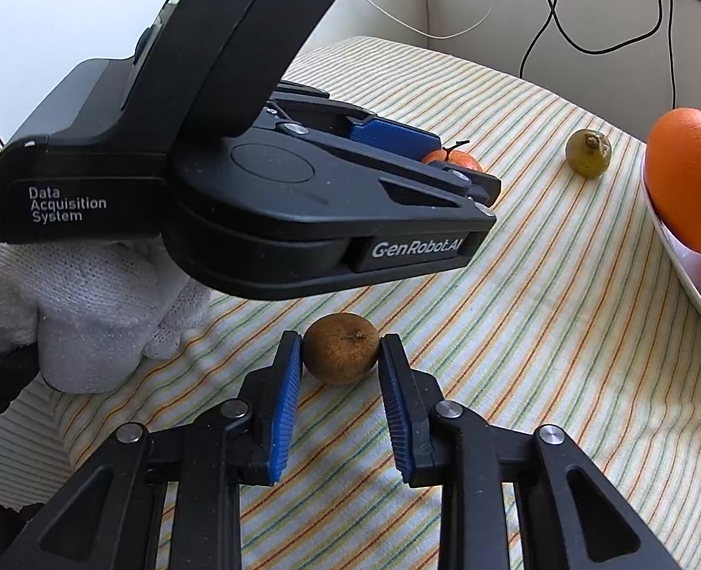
Q: Looking at this photo, is pixel (548, 314) or pixel (495, 39) farther from where the picture was taken? Answer in JSON.
A: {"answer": "pixel (495, 39)"}
Q: Tell me how far it is between pixel (555, 277) and pixel (337, 359). (in cm) Answer in JSON.
A: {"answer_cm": 11.1}
Q: Which has more distance from the camera: pixel (172, 407) or pixel (262, 447)? Answer in JSON.
A: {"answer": "pixel (172, 407)"}
Q: Can you estimate how far pixel (495, 39) is from pixel (172, 407)? (in cm) Answer in JSON.
A: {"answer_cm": 56.7}
